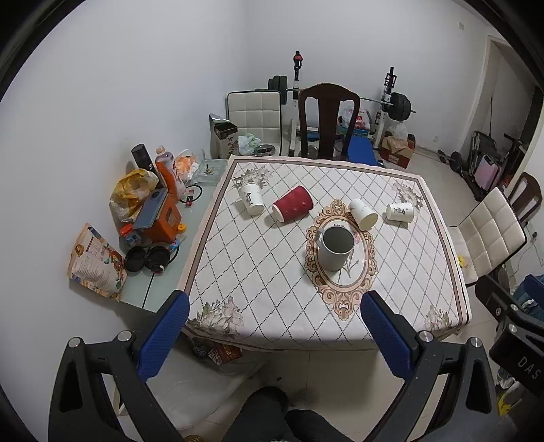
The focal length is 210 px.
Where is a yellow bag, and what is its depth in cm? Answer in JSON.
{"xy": [135, 186], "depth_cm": 55.7}
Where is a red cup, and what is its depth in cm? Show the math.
Pixel: (295, 203)
Edges: (275, 217), (309, 194)
Apparent span = sqrt((309 - 275)**2 + (217 - 194)**2) = 41 px
Actual span ~ 12.3 cm
Depth = focal length * actual span / apparent span = 210 * 12.3 / 41 = 63.0 cm
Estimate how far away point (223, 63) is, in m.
1.11
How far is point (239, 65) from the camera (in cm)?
141.5
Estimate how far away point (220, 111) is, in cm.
129.1
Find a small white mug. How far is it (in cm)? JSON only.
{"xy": [365, 215], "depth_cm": 58.1}
